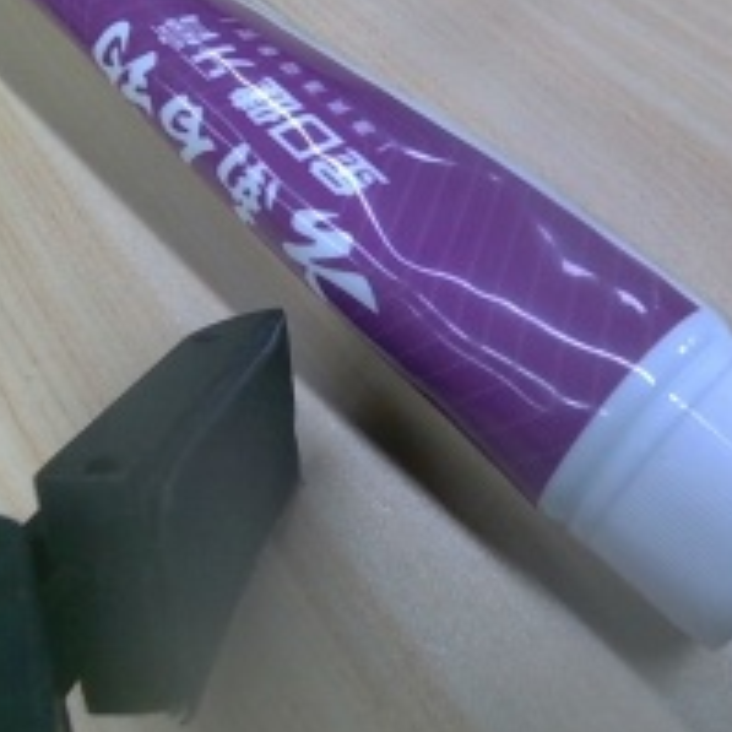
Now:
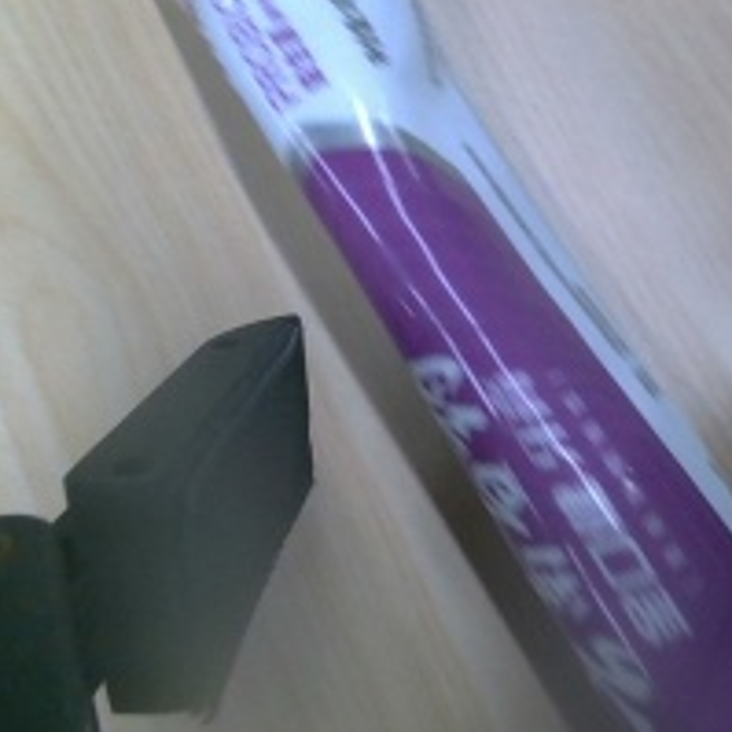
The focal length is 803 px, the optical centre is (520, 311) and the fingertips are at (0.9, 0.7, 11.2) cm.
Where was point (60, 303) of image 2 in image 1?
out of view
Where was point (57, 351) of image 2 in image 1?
out of view
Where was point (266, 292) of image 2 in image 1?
[16, 139]
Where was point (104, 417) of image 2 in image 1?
out of view
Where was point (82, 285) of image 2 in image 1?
out of view
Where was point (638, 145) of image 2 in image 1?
out of view
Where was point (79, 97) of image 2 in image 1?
out of view
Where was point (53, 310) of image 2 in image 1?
out of view
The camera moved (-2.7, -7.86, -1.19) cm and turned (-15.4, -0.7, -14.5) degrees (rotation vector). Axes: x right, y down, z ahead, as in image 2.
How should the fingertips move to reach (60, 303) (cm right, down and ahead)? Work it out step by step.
In image 1: out of view, so can't triangulate
Estimated depth ≈ 12.6 cm
Right of the camera = (x - centre x) * depth / focal length = (60 - 520) * 12.6 / 803 = -7.2 cm
Down from the camera = (y - centre y) * depth / focal length = (303 - 311) * 12.6 / 803 = -0.1 cm
From the fingertips = (right, down, depth) - fingertips = (-7.2, -0.1, 12.6) - (0.9, 0.7, 11.2) = (-8.1, -0.8, 1.4) cm
If I closed now, would that point be between the fingertips? no
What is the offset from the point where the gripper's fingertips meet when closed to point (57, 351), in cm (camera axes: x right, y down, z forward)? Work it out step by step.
In image 1: out of view, so can't triangulate
Estimated depth ≈ 12.5 cm
Right of the camera = (x - centre x) * depth / focal length = (57 - 520) * 12.5 / 803 = -7.2 cm
Down from the camera = (y - centre y) * depth / focal length = (351 - 311) * 12.5 / 803 = 0.6 cm
From the fingertips = (right, down, depth) - fingertips = (-7.2, 0.6, 12.5) - (0.9, 0.7, 11.2) = (-8.1, -0.1, 1.3) cm
If I closed now, would that point be between the fingertips? no
